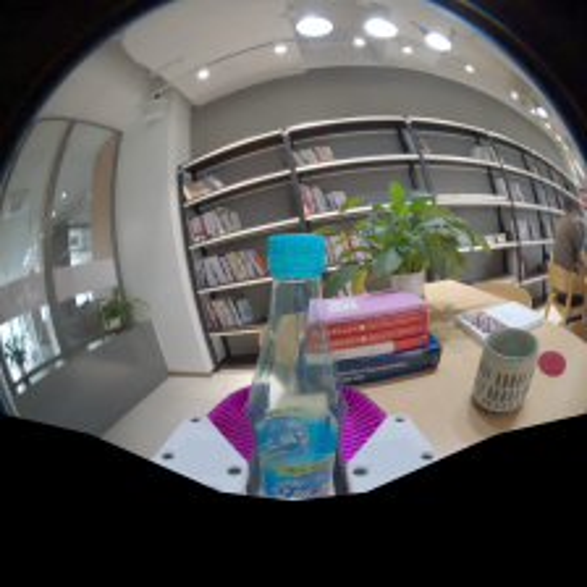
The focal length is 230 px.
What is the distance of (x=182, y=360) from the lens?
6.737 ft

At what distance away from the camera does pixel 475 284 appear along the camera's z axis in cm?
157.2

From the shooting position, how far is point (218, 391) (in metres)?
1.705

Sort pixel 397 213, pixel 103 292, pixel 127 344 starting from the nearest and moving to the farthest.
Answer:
1. pixel 397 213
2. pixel 127 344
3. pixel 103 292

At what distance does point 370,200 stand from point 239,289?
1.485 meters

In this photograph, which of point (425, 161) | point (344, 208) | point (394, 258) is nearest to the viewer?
point (394, 258)

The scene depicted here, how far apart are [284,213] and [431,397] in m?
1.929

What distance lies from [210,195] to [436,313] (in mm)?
1883

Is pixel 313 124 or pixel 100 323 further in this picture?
pixel 100 323

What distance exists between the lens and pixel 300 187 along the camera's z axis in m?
1.663

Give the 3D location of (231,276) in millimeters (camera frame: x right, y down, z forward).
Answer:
(-564, -147, 2011)

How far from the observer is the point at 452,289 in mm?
753

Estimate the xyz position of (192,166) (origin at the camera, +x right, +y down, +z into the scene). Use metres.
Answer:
(-0.992, -1.229, 1.818)

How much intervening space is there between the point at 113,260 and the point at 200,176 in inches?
53.28

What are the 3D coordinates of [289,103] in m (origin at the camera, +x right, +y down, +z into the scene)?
(-0.052, -1.955, 1.748)

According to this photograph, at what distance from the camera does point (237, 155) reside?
1.880 metres

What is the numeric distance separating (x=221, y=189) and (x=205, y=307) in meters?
1.114

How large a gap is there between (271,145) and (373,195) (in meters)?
1.046

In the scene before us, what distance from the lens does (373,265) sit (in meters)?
0.485

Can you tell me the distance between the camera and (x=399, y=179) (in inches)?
68.69

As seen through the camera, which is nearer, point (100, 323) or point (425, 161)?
point (425, 161)

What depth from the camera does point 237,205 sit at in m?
2.029

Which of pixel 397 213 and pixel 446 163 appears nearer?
pixel 397 213
